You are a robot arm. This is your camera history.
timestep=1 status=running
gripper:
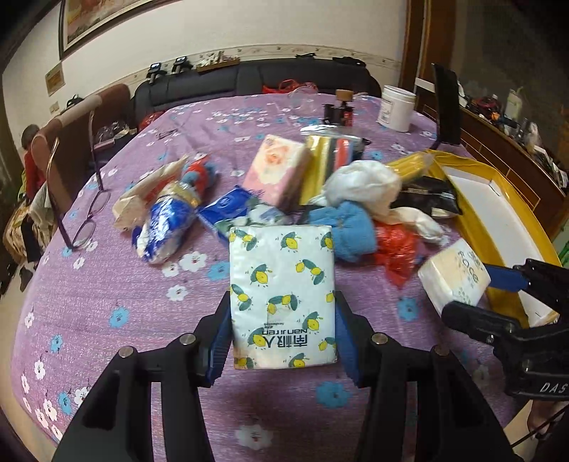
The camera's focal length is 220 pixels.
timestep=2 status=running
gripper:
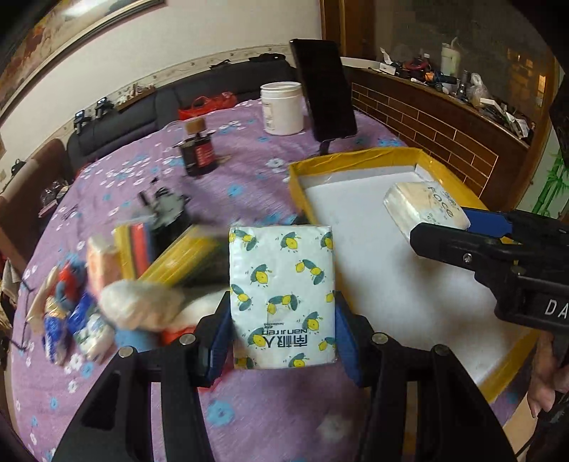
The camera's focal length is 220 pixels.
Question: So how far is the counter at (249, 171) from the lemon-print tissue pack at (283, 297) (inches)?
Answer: Approx. 10.8 inches.

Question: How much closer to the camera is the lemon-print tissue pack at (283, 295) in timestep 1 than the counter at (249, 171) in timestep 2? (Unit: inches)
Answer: 9.1 inches.

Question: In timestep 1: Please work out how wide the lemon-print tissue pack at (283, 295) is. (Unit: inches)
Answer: Approx. 2.0 inches.

